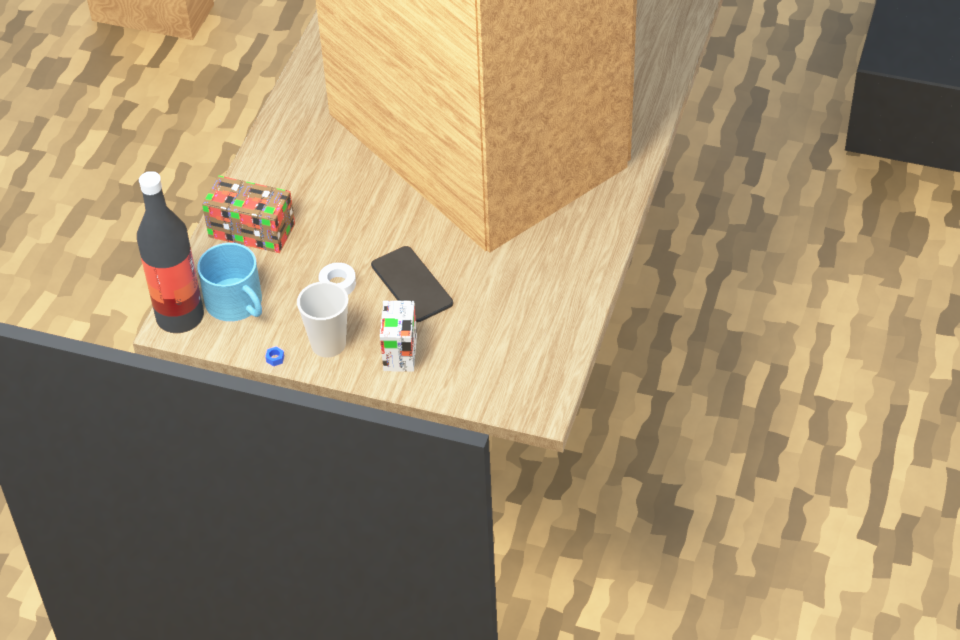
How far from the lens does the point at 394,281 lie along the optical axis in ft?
10.270

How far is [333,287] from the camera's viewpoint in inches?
118.41

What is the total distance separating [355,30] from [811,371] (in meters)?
1.223

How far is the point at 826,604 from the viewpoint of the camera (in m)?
3.497

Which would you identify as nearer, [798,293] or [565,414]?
[565,414]

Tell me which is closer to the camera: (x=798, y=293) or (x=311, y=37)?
(x=311, y=37)

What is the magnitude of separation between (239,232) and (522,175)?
465 millimetres

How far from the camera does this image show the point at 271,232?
3154mm

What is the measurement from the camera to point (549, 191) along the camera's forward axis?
3182 millimetres

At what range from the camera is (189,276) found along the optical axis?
3.012 m

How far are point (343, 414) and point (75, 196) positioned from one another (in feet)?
6.564

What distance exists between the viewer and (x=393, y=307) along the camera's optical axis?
9.831ft

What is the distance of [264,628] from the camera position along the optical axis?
2828mm

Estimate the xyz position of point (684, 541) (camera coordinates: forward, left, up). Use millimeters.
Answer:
(3593, -370, -400)

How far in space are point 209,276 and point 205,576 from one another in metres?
0.553

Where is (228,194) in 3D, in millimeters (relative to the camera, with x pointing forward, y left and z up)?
(3168, 401, 200)

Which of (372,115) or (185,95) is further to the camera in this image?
(185,95)

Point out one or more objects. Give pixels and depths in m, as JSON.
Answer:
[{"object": "box", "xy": [249, 214], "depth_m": 3.139}, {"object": "mug", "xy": [230, 282], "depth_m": 3.145}]
